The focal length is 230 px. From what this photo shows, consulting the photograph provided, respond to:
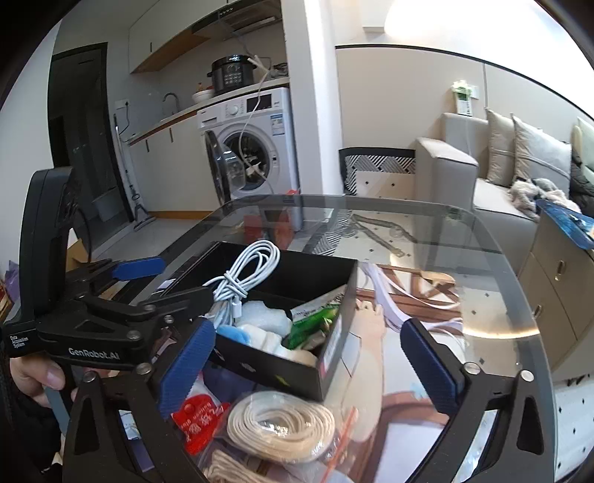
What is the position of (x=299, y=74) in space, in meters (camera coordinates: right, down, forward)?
(-0.042, -0.892, 0.844)

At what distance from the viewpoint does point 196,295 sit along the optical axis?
0.133 m

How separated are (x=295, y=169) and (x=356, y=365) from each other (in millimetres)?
1140

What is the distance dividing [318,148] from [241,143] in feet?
1.454

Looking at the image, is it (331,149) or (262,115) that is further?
(331,149)

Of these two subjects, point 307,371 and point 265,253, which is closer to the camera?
point 307,371

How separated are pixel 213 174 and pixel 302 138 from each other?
1.996 feet

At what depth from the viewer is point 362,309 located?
10.20 inches

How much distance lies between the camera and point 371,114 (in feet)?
4.225

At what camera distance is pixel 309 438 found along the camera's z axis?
13.1 centimetres

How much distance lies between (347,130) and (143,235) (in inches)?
75.82

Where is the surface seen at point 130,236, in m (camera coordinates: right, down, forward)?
(-1.724, -0.207, 1.715)

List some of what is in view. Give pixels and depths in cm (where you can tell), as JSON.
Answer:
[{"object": "printed mat", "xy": [390, 334], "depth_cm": 22.3}, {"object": "black divided box", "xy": [334, 357]}, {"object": "round glass table", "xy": [483, 260]}, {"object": "red-labelled bag", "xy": [197, 416], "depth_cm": 13.9}, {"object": "coiled white cable", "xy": [241, 275]}]

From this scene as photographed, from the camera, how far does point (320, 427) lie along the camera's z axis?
5.54 inches

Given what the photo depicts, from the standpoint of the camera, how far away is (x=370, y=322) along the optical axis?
24.2 cm

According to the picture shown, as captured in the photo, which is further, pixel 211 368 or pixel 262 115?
pixel 262 115

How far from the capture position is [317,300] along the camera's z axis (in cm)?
23.4

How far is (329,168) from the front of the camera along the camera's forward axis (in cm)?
123.5
